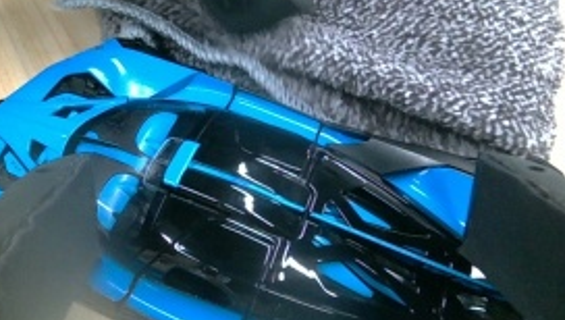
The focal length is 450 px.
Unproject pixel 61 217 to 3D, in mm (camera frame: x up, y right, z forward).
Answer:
(-9, -36, 71)

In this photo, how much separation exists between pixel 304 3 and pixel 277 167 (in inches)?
1.75

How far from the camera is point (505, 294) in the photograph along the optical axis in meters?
0.078

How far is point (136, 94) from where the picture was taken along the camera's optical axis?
11.5 cm

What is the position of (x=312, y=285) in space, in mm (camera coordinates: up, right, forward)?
(-26, 6, 97)

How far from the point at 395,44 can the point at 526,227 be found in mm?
77

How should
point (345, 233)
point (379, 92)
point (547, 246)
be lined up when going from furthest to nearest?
point (379, 92) > point (345, 233) > point (547, 246)

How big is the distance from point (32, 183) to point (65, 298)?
0.068 ft

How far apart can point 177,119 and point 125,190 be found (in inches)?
0.86

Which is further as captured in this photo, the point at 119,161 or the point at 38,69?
the point at 38,69

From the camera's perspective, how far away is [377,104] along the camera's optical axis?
130mm

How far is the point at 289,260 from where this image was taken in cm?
9.8

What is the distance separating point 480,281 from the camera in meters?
0.091

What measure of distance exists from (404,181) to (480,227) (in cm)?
2.5

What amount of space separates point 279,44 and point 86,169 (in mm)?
70

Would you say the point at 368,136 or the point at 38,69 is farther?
the point at 38,69

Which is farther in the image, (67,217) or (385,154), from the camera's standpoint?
(385,154)

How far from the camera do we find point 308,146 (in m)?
0.110

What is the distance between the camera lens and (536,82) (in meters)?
0.132

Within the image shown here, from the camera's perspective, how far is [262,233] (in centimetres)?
10.0

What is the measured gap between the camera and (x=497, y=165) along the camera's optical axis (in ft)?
0.262

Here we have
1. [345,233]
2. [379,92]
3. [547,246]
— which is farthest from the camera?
[379,92]

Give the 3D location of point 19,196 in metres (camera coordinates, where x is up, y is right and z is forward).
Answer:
(-0.006, -0.042, 0.069)
